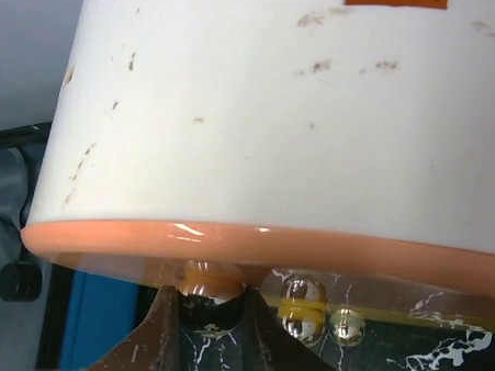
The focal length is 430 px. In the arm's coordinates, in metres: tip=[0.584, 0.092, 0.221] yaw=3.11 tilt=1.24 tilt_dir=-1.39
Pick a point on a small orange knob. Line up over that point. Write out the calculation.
Small orange knob: pixel (209, 278)
Going straight down, the gripper lands at: (217, 299)
Gap right in the image: about 0.012 m
Gap up in the image: about 0.001 m
Image right, in the arm's axes = (cos(yaw), sin(yaw)) = (cos(3.11), sin(3.11)) = (-1.000, 0.032)
Image up, in the arm's axes = (-sin(yaw), cos(yaw)) = (-0.032, -1.000)
Move = gap right * image right + gap up * image up = 0.012 * (-1.000, 0.032) + 0.001 * (-0.032, -1.000) = (-0.012, -0.001) m
New position = tip + move = (0.584, 0.092) + (-0.012, -0.001) = (0.572, 0.091) m
Distance to move = sqrt((-0.012)^2 + (-0.001)^2) = 0.012 m
Lined up before the move (within 0.02 m)? 0.012 < 0.02, so yes
